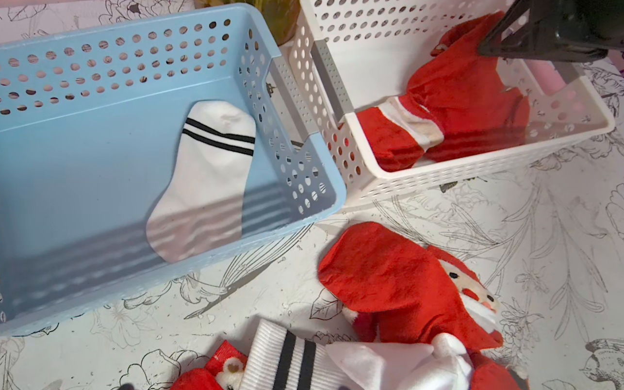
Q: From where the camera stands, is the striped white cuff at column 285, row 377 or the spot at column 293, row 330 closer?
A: striped white cuff at column 285, row 377
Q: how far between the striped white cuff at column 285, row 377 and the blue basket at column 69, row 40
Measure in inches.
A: 12.4
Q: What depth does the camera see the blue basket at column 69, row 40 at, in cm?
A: 24.7
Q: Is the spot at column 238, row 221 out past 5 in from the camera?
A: yes
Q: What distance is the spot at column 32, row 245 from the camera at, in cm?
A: 24.2
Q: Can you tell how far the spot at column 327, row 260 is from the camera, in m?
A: 0.338
